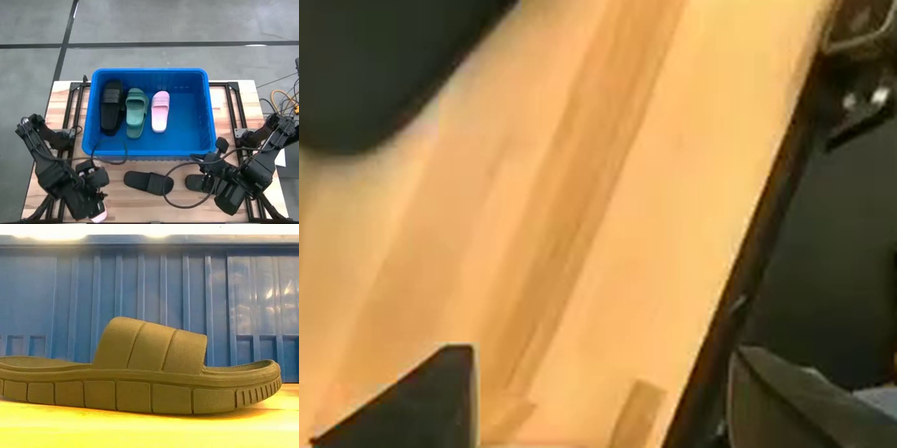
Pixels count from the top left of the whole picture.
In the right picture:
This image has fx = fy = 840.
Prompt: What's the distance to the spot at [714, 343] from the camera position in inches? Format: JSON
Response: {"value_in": 14.8}

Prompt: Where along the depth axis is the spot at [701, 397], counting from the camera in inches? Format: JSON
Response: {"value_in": 14.7}

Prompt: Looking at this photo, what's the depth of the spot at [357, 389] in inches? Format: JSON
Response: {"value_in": 13.0}

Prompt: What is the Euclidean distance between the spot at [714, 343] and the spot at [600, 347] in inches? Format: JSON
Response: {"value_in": 2.1}

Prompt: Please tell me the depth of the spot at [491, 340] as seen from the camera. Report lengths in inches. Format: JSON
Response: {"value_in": 13.6}

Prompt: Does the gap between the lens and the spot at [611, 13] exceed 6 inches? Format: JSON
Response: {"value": true}

